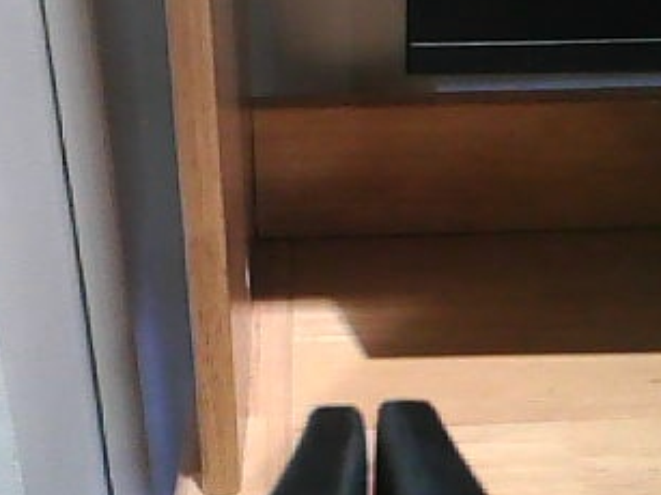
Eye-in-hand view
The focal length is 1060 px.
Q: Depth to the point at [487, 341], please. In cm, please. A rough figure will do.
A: That's 52 cm.
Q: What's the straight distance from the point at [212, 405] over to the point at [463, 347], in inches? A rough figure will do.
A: Looks like 6 in.
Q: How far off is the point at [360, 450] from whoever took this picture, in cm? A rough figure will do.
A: 10 cm or so.
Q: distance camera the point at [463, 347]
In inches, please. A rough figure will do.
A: It's 20 in away.
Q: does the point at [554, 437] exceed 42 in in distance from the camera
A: No.
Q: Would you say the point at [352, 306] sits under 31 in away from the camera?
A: Yes.
